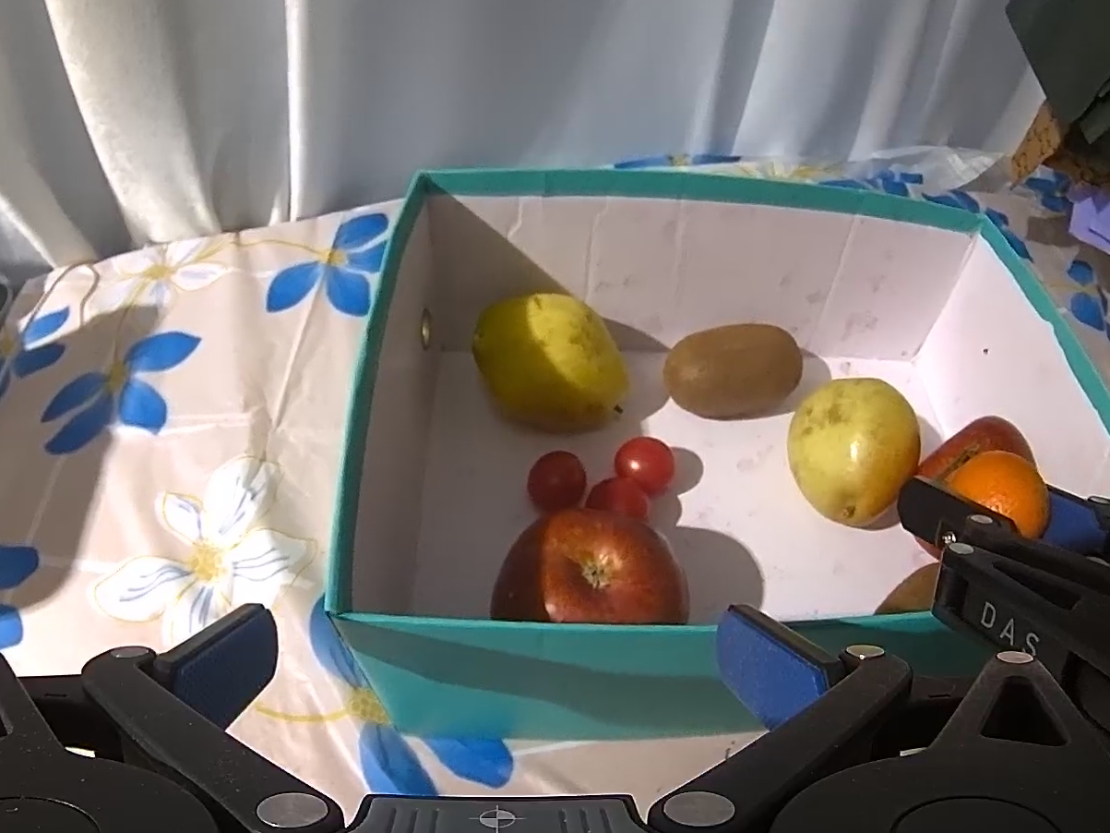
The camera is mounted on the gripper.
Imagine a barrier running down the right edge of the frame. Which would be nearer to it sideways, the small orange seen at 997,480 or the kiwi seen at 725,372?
The small orange.

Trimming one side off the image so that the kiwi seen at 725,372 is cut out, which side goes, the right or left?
Right.

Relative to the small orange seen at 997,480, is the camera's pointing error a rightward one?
No.

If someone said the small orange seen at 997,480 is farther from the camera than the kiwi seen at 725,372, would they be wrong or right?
Wrong.

